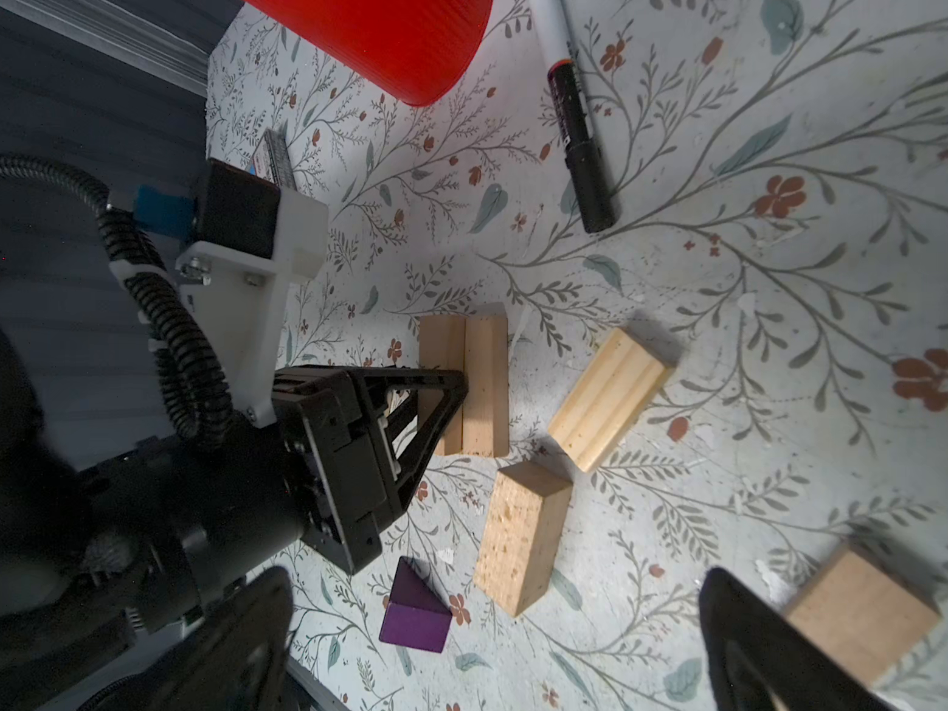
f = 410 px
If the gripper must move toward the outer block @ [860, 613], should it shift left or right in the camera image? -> right
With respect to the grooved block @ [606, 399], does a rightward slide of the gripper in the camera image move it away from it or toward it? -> toward it
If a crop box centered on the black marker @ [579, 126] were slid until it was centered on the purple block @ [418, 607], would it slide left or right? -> left
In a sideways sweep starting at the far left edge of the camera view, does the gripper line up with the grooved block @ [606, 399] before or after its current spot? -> after
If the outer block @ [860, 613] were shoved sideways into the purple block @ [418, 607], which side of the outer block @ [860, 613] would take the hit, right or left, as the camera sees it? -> left
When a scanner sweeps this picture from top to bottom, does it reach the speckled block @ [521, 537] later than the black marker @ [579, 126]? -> yes
